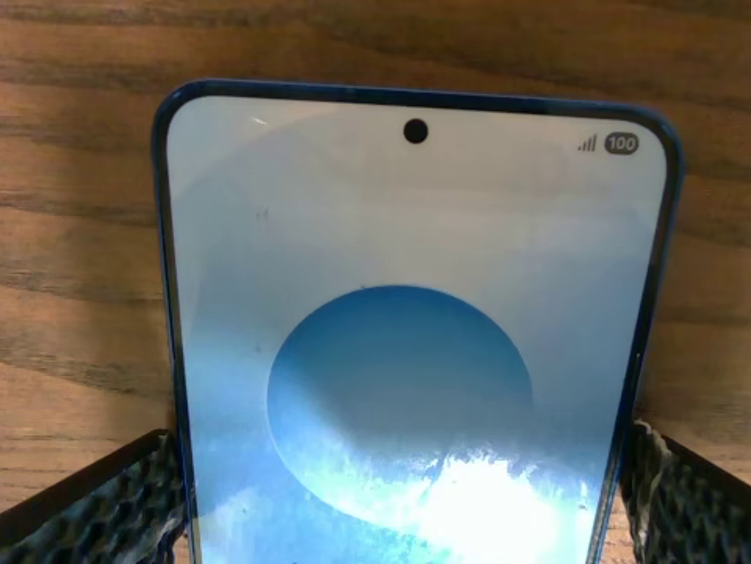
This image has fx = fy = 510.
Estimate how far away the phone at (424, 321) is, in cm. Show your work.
Physical span ~ 7.5 cm
Edges: (169, 321), (650, 321)
Span in pixels = 650 - 169 = 481 px
Depth = focal length * physical span / span in pixels = 510 * 7.5 / 481 = 8.0 cm
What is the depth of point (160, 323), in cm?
8.7
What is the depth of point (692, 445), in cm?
9.3
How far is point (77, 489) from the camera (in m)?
0.069
